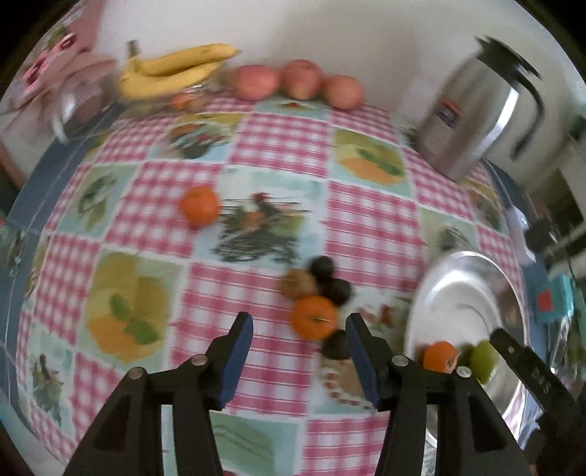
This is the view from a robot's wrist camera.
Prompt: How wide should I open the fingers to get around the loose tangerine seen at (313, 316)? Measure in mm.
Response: 38 mm.

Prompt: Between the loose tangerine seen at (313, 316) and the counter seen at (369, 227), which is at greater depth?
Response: The counter.

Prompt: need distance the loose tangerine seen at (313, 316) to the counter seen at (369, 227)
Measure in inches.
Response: 5 in.

